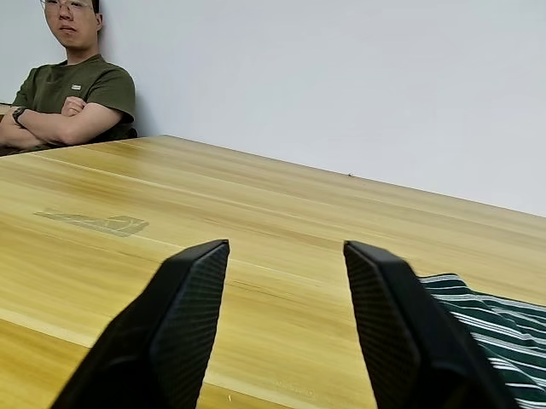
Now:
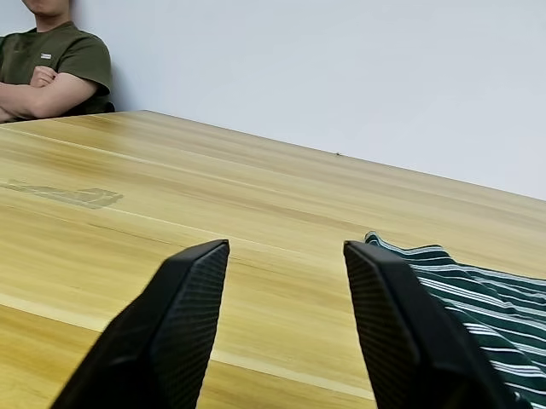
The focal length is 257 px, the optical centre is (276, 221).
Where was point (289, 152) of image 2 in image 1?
[302, 175]
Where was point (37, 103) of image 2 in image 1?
[67, 131]
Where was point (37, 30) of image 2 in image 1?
[67, 62]
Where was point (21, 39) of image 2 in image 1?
[53, 71]
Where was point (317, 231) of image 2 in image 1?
[332, 257]
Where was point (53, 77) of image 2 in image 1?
[82, 107]
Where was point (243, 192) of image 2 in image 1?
[259, 218]
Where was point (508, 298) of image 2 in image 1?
[528, 330]
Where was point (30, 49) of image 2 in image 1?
[61, 81]
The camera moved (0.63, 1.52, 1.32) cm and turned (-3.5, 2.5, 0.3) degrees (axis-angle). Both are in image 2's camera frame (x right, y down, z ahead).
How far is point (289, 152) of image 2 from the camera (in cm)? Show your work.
Same point in image 1: (302, 175)
Lens distortion: small
With the camera's turn undone = (302, 175) rotated by (3.5, -2.5, -0.3) degrees = (291, 159)
Parallax in y = 159 − 152 = 7 px, too small to triangulate
Depth ≈ 71.9 cm
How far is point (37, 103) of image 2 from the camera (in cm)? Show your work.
Same point in image 1: (67, 131)
Lens distortion: small
With the camera's turn undone = (67, 131) rotated by (3.5, -2.5, -0.3) degrees = (42, 110)
Parallax in y = 110 − 103 = 7 px, too small to triangulate
Depth ≈ 71.5 cm
